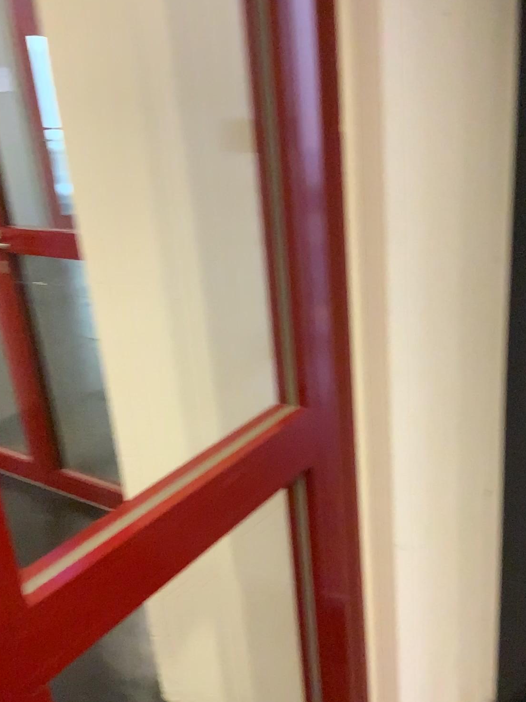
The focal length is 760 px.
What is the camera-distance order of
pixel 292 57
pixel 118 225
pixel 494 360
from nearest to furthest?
pixel 292 57, pixel 494 360, pixel 118 225

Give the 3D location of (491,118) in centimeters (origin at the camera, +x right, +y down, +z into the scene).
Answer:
(37, -38, 124)

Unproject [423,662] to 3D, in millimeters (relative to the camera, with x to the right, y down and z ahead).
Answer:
(318, 616, 1478)

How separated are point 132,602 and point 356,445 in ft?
1.48

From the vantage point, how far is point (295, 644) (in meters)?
1.33

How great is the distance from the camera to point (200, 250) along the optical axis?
4.11 ft

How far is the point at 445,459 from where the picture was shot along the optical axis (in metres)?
1.28

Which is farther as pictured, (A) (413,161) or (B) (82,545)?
(A) (413,161)

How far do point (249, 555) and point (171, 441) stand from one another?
277mm

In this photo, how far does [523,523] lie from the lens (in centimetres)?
158

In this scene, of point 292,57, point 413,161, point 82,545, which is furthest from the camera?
point 413,161

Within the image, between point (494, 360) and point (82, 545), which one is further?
point (494, 360)

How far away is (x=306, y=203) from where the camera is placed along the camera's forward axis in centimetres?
103

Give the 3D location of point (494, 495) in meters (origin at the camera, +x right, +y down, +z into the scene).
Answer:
(0.48, 0.30, 1.55)

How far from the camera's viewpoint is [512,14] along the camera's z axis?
1.22m

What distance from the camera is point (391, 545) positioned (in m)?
1.29

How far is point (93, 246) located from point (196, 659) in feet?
3.45

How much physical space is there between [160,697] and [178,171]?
1437 millimetres

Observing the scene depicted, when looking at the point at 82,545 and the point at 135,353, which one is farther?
the point at 135,353

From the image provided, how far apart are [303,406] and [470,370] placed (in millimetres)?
471

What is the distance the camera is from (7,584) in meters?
0.70

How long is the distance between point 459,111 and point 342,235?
341 mm

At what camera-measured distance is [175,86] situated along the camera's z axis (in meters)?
1.19
